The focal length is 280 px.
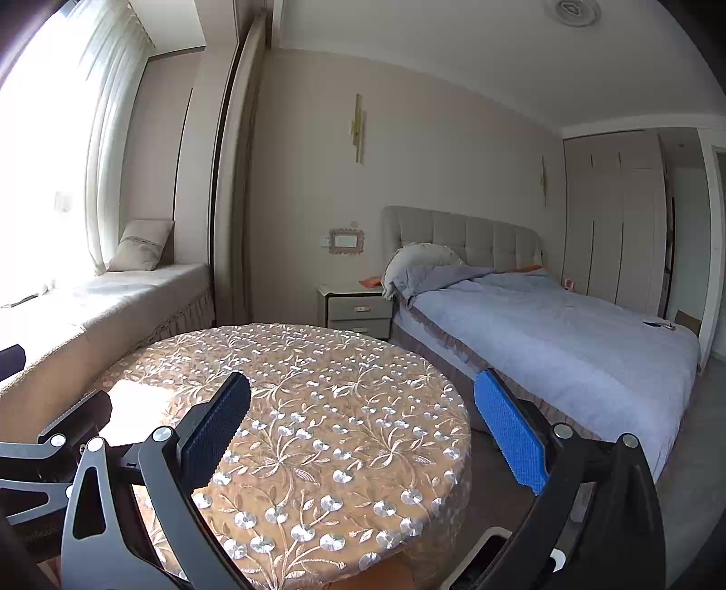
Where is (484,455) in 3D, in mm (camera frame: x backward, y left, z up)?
(-941, -506, -646)

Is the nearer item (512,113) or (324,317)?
(324,317)

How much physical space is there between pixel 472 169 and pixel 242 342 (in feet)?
8.15

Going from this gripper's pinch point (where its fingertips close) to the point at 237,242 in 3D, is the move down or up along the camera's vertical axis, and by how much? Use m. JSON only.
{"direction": "up", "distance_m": 0.391}

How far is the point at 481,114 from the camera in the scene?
7.182 ft

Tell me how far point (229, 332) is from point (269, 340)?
138 millimetres

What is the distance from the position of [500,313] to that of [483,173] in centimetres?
177.1

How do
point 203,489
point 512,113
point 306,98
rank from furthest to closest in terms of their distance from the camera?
point 512,113 → point 306,98 → point 203,489

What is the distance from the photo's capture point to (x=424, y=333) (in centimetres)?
154.7

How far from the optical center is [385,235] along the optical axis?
2.11 meters

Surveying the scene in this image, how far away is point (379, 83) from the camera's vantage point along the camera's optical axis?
6.148 feet

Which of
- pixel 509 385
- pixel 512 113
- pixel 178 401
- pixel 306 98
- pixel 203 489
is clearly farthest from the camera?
pixel 512 113

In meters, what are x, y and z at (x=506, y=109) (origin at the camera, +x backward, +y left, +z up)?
(-2.251, -1.588, 2.083)

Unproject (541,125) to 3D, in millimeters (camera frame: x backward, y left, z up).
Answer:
(-2425, -2222, 2143)

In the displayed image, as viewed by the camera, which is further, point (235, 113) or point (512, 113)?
point (512, 113)

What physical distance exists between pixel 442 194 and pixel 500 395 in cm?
245.0

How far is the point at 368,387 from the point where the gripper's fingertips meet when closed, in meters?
0.41

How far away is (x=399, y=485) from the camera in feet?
0.91

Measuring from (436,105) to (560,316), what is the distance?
207.9 centimetres

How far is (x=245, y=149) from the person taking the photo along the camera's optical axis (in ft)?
5.09

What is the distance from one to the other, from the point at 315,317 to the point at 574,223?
3.31 metres

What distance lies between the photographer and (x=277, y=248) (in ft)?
6.48

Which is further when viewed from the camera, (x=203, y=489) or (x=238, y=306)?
(x=238, y=306)

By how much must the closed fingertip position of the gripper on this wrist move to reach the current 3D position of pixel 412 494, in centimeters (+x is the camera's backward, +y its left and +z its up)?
(-13.1, -5.6, -18.8)

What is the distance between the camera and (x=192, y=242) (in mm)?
1420

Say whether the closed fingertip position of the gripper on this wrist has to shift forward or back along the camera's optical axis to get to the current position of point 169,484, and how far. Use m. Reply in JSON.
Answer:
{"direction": "back", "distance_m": 0.085}
